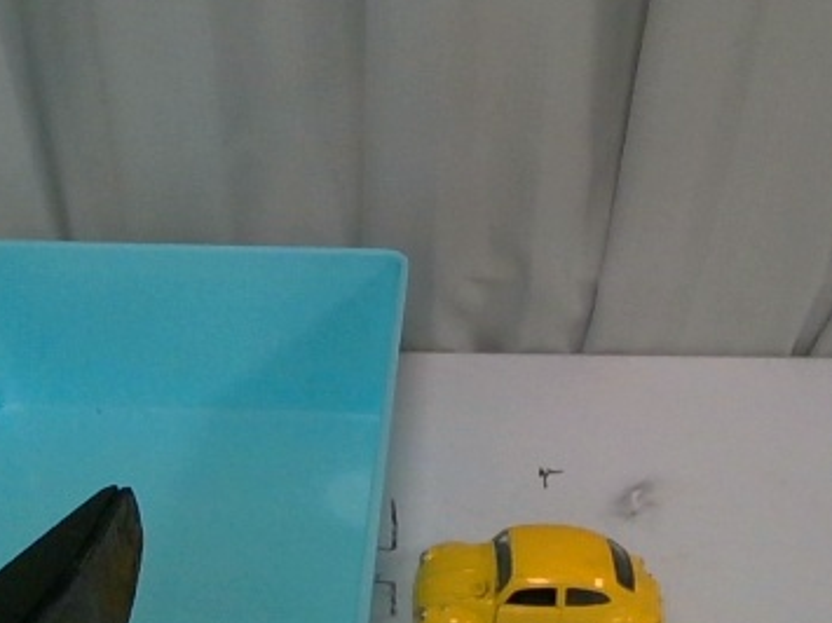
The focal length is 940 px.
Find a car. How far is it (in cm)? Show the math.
Location: (540, 586)
Edges: (416, 588), (659, 592)
Span in the image = sqrt((659 - 416)^2 + (592 - 588)^2) = 243 px
Actual span ≈ 10.1 cm
Distance from the camera = focal length * actual span / span in the image = 940 * 10.1 / 243 = 39.1 cm
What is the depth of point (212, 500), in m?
0.459
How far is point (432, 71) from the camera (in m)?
0.458
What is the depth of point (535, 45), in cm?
45.3
